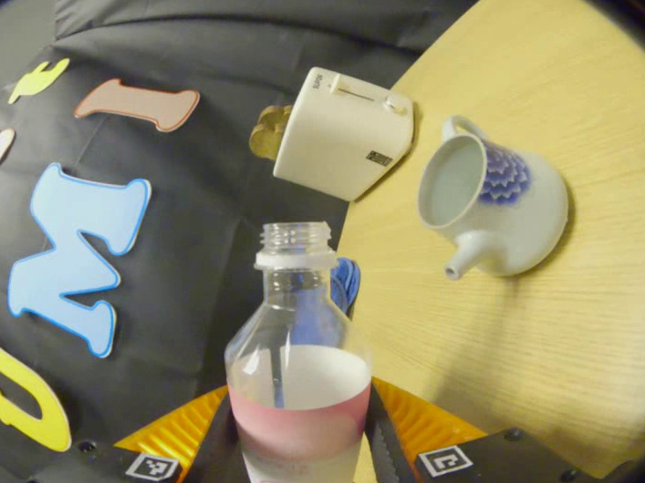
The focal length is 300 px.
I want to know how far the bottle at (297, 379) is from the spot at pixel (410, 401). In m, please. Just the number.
0.057
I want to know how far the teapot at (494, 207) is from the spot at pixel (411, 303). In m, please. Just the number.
0.176
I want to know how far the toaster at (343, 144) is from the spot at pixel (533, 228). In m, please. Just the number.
0.273
